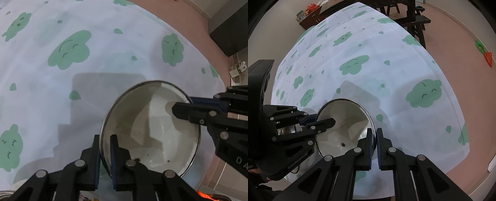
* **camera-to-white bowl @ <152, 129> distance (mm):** 148
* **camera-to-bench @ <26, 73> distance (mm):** 126
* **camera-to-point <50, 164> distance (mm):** 116
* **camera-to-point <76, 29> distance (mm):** 153
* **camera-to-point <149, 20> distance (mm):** 189
